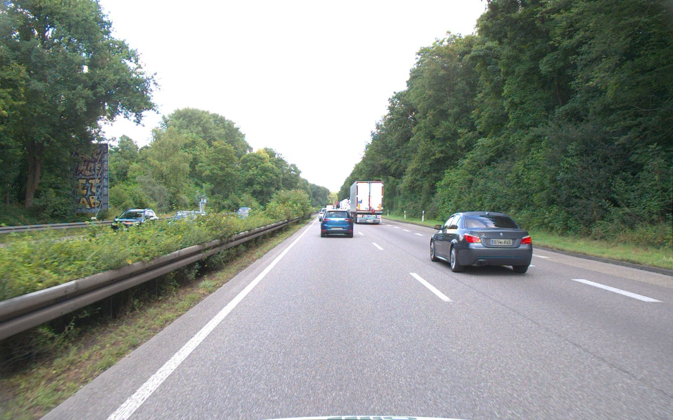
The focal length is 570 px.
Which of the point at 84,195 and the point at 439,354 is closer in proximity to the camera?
the point at 439,354

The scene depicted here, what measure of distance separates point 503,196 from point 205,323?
108 ft

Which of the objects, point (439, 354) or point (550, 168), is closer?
point (439, 354)

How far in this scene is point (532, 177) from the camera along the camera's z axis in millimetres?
31954

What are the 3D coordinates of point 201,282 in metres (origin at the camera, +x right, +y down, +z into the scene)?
(-2.75, 1.42, 11.08)

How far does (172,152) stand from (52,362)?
7488cm

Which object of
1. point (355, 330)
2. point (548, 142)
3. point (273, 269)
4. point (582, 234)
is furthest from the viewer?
point (548, 142)

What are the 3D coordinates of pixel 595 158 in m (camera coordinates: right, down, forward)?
(11.18, -2.01, 25.01)

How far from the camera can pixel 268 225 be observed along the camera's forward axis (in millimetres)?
23762

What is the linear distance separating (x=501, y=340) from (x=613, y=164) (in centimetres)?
2001

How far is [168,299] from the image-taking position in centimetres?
935

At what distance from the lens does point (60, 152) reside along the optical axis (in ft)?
126

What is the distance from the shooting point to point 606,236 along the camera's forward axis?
22738 millimetres

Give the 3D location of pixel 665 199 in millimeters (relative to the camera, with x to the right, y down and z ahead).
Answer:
(11694, -239, 20449)

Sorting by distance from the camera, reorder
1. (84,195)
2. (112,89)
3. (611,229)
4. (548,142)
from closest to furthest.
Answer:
1. (611,229)
2. (548,142)
3. (112,89)
4. (84,195)

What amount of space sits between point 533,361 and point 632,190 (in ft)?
67.8

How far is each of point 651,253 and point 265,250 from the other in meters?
12.1

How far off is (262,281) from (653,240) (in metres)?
14.7

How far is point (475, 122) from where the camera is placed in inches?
2114

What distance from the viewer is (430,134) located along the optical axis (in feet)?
212

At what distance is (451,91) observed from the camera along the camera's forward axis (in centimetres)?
6375

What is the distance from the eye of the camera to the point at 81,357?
5485 mm

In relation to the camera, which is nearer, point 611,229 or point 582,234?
point 611,229
